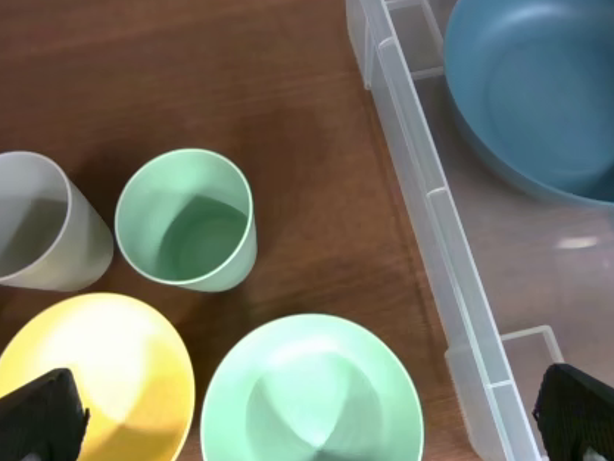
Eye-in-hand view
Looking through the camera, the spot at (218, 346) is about 32.1 centimeters away.
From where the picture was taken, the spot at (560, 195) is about 27.2 centimeters away.
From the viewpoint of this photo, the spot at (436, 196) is 20.7 centimeters away.
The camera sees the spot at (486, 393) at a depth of 18.5 centimeters.
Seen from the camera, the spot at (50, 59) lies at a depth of 40.3 centimeters.
